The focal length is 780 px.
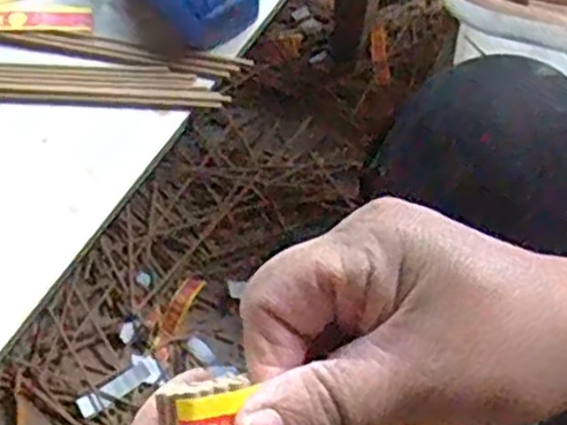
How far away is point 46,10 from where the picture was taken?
1.509 feet

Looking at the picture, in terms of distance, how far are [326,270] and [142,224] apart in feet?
2.247

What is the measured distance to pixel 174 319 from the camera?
2.692 feet

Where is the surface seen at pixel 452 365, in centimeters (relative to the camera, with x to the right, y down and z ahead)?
(4.2, 3.8, 19.9)

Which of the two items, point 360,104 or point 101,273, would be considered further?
point 360,104

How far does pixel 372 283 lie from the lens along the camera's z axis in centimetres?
20.4

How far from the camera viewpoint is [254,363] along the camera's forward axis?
20.9cm

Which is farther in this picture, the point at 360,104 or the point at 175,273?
the point at 360,104

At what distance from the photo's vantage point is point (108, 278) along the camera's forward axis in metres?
0.834

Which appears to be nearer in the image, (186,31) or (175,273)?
(186,31)

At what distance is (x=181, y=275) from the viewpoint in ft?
2.784

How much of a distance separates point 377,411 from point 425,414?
1.3cm

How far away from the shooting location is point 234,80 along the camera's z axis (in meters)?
0.925

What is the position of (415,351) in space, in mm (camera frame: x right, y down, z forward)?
(33, 35, 200)

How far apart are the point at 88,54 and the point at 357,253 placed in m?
0.297

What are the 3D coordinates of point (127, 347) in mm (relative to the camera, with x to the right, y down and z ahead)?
(-164, 142, 806)

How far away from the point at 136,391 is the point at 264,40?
441mm

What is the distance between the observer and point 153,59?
0.449 meters

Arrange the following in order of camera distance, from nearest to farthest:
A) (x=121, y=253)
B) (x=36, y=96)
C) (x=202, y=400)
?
(x=202, y=400)
(x=36, y=96)
(x=121, y=253)

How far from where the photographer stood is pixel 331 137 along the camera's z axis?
3.056 ft

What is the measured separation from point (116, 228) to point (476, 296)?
2.276 feet

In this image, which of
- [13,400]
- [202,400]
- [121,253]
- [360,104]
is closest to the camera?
[202,400]

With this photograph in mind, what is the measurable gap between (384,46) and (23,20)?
0.588m
